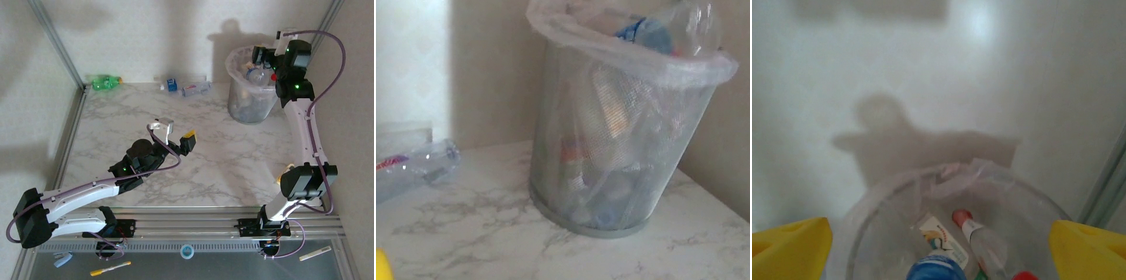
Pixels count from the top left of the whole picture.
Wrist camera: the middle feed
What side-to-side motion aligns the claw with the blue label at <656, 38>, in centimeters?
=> Right by 7.8 centimeters
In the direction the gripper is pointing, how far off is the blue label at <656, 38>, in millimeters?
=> 341 millimeters
